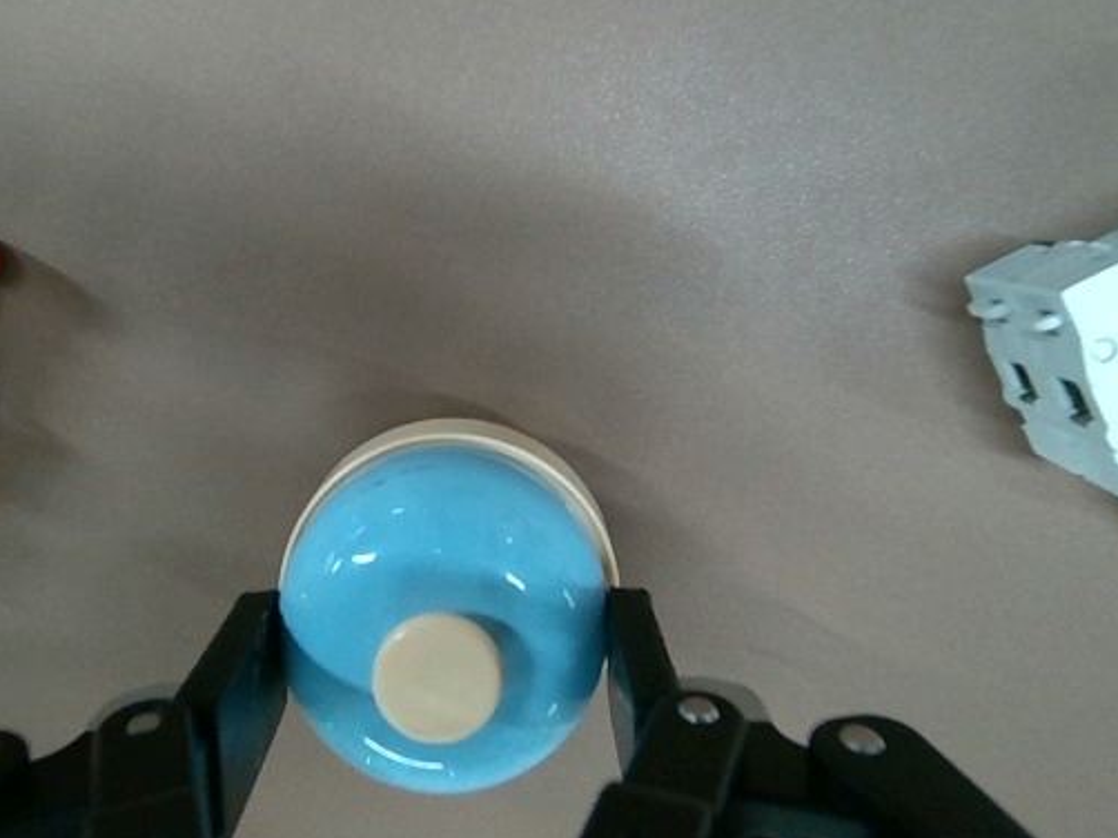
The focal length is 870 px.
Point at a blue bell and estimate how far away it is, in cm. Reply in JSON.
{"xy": [444, 607], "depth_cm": 13.0}
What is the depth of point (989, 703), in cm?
18.7
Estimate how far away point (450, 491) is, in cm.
13.7
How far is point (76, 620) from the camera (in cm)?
19.7
